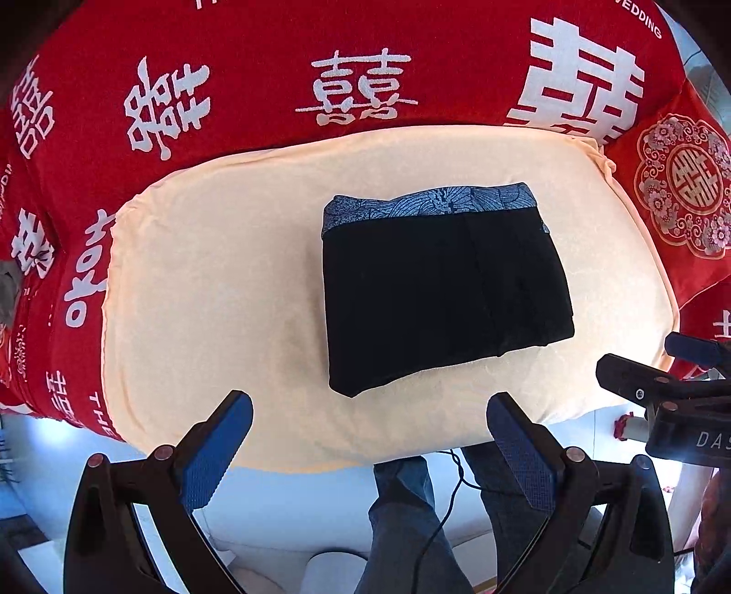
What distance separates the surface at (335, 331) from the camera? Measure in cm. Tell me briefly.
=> The distance between the lens and the surface at (335, 331) is 28.9 cm.
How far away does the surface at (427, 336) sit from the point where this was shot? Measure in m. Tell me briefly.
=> The surface at (427, 336) is at a depth of 0.272 m.
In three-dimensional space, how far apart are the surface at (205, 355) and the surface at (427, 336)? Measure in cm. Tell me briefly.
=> A string stretched from the surface at (205, 355) to the surface at (427, 336) would measure 29.7 cm.
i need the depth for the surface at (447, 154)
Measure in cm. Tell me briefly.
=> The surface at (447, 154) has a depth from the camera of 40.6 cm.
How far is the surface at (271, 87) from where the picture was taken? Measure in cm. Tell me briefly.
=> The surface at (271, 87) lies at roughly 31.2 cm from the camera.
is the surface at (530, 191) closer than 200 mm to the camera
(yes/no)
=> no
